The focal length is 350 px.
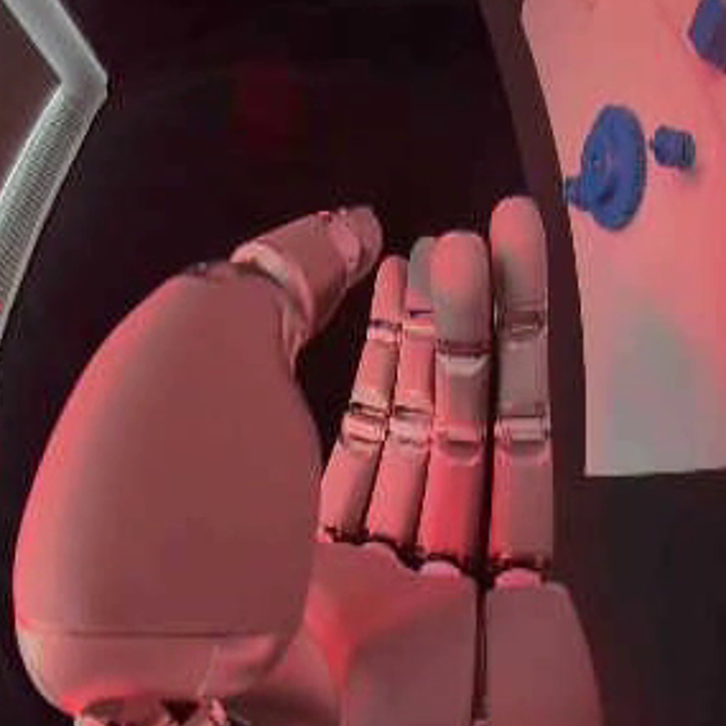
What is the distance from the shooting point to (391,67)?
2.396 feet

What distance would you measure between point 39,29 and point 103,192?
29.42 inches

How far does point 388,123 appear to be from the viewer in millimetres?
701

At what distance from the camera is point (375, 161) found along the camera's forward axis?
689 mm

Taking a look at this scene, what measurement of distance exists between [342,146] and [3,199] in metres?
1.292

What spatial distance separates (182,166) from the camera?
802 millimetres

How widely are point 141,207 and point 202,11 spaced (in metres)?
0.615

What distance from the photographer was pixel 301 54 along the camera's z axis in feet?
2.598

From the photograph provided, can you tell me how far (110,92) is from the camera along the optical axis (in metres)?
0.984

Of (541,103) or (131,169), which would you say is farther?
(131,169)

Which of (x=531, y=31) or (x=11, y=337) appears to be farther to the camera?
(x=11, y=337)

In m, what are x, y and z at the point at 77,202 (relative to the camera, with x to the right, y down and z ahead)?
(-0.997, -0.459, 0.886)

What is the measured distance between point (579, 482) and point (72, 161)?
1652mm

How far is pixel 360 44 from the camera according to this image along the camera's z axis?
75.9 cm

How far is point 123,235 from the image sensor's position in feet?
2.633

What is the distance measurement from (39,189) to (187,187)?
0.796 metres

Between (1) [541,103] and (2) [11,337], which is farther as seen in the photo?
(2) [11,337]

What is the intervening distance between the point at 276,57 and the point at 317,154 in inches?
13.98

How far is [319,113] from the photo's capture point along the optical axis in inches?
29.23

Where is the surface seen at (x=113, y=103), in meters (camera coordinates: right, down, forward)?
(-0.956, -0.837, 0.962)

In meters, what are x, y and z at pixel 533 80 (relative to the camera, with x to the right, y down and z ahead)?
(0.195, -0.233, 0.303)
